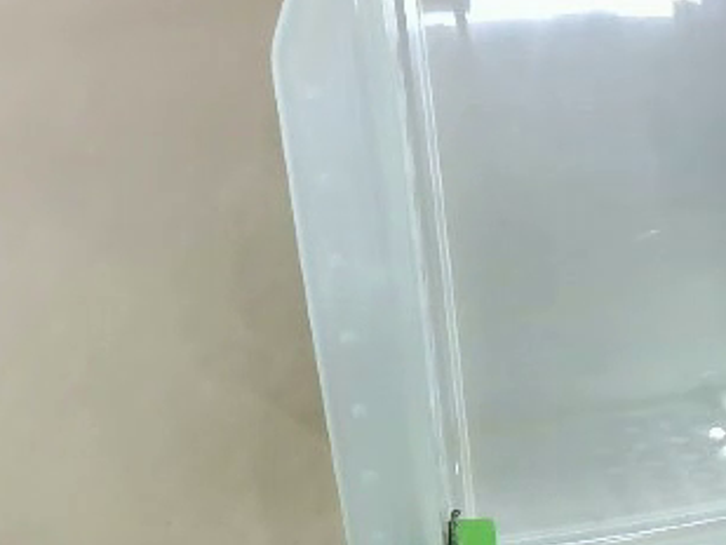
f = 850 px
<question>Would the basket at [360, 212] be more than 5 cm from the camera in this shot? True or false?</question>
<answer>true</answer>
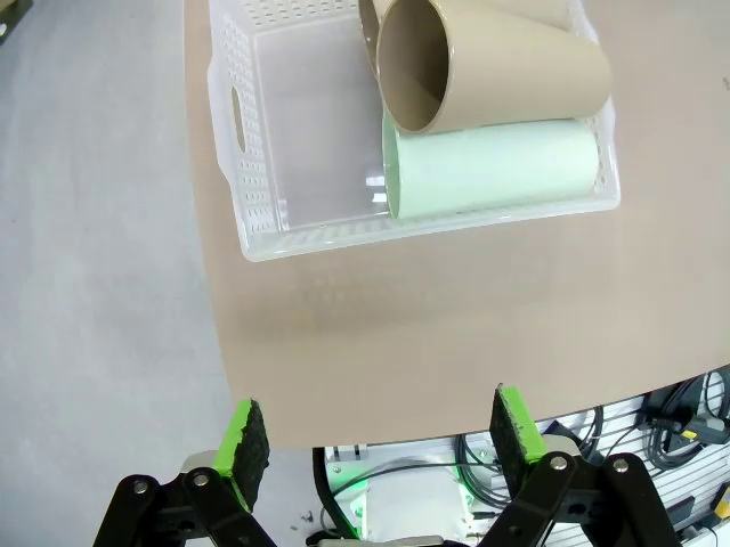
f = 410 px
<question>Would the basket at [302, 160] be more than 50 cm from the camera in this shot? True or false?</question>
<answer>false</answer>
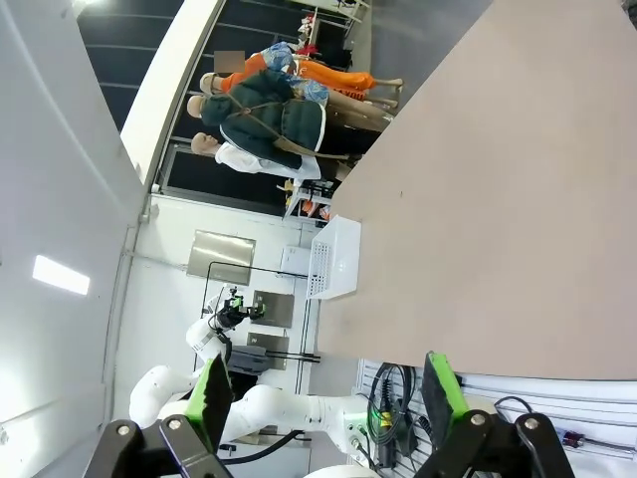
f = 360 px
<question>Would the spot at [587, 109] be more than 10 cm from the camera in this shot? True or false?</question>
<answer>true</answer>
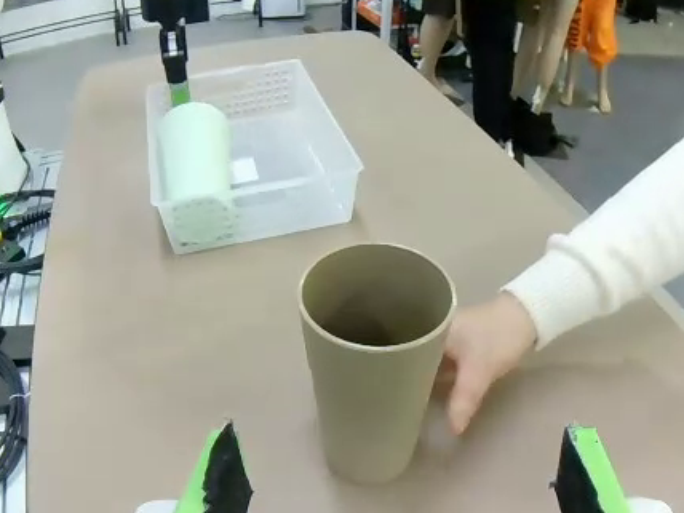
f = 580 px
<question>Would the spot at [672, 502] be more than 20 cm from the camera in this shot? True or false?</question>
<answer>true</answer>
